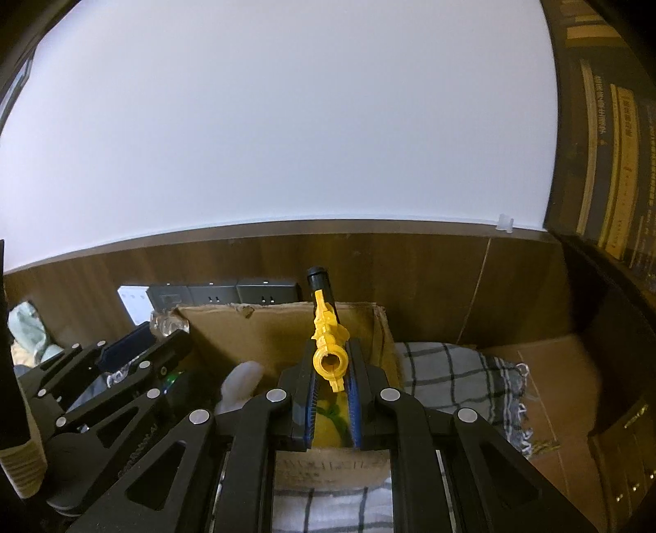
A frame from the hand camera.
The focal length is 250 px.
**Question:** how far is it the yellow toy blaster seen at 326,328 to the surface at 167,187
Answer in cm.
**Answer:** 33.4cm

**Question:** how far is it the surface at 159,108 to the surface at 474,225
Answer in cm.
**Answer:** 46.1cm

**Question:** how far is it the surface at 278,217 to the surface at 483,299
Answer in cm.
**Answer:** 30.6cm

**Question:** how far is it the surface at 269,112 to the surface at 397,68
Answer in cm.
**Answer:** 16.0cm

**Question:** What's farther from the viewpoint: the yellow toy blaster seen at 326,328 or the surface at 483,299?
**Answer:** The surface at 483,299

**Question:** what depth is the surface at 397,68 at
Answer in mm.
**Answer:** 204mm

